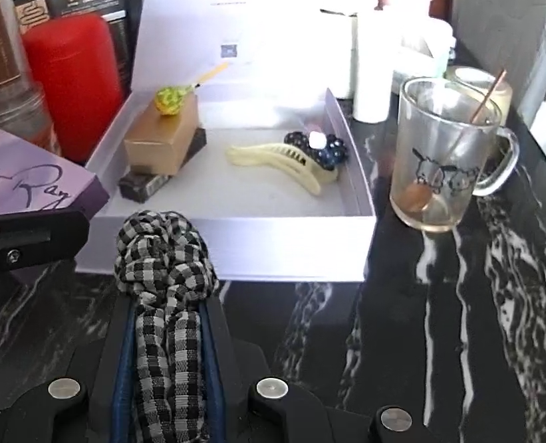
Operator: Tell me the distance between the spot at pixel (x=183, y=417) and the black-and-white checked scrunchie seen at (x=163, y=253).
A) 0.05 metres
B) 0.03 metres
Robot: A) 0.05 metres
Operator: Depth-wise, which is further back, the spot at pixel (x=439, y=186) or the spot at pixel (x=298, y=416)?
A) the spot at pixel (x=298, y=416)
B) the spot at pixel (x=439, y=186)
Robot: B) the spot at pixel (x=439, y=186)
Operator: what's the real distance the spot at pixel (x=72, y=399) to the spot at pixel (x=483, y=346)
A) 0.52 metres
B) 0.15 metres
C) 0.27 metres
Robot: C) 0.27 metres
